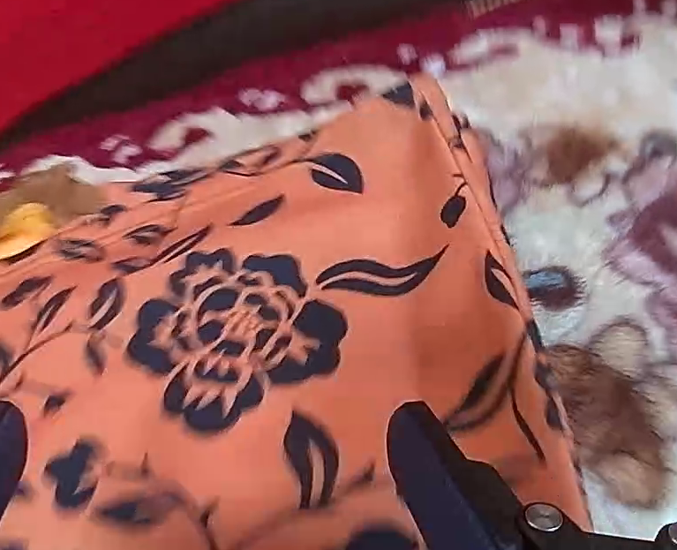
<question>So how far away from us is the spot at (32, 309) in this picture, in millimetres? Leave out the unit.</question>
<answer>220</answer>
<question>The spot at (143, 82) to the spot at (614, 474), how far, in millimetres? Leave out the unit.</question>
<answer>426</answer>
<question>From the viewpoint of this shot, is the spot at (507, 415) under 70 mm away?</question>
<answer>nope</answer>
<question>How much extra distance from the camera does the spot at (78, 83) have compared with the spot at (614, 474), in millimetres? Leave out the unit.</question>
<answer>249</answer>
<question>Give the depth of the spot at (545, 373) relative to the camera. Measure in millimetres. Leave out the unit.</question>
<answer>151</answer>
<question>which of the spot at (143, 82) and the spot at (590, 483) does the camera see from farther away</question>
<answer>spot at (143, 82)</answer>
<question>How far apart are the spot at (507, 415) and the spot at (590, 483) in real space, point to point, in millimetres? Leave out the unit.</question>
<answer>52</answer>
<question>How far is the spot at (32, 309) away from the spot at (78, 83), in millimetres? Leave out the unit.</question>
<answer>279</answer>
